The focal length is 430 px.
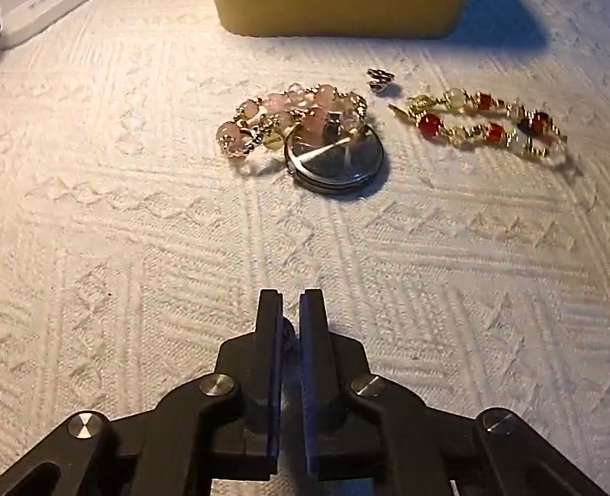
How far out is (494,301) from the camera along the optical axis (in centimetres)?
13.8

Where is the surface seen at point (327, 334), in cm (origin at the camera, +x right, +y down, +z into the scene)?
(0.5, 2.1, 10.1)

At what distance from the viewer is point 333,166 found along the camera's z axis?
0.159 metres

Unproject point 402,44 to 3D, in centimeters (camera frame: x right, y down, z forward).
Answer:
(5.4, -10.9, 20.9)

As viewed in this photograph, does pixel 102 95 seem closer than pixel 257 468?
No

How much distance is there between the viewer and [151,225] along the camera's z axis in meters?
0.152

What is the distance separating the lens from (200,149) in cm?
17.1

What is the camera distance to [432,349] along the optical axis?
0.130m

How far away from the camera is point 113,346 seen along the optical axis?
12.8 cm

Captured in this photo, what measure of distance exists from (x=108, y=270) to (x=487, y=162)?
0.157 metres

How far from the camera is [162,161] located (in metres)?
0.168

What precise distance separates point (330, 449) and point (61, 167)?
6.41 inches

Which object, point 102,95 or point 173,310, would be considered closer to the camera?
point 173,310

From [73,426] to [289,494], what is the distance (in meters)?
0.068

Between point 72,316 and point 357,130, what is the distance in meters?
0.130

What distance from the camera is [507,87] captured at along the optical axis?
193 millimetres

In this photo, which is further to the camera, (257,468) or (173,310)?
(173,310)

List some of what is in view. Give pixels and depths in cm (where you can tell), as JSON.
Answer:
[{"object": "red-and-gold bead bracelet", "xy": [488, 124]}, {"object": "pink bead bracelet", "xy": [286, 114]}, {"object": "small earring", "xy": [380, 79], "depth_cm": 18.2}]
